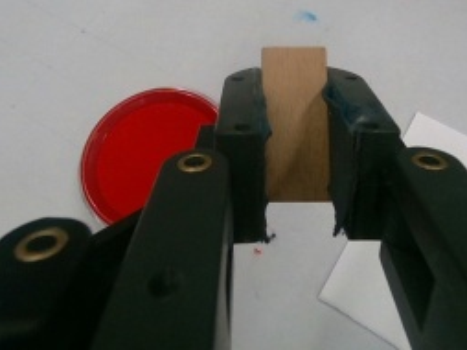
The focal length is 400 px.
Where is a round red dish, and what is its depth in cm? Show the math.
Location: (148, 129)
Endpoints: (88, 202), (183, 90)
Size in pixels = √((183 − 88)² + (202 − 90)²) = 147 px
Real size ≈ 7.1 cm
Distance from the camera = focal length × real size ÷ size in pixels = 400 × 7.1 ÷ 147 = 19.3 cm
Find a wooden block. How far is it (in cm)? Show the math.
Location: (293, 65)
Endpoints: (293, 48), (297, 199)
Size in pixels = √((297 − 293)² + (199 − 48)²) = 151 px
Real size ≈ 3.8 cm
Distance from the camera = focal length × real size ÷ size in pixels = 400 × 3.8 ÷ 151 = 10.1 cm
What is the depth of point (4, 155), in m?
0.214
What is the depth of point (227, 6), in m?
0.247
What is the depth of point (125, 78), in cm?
22.9
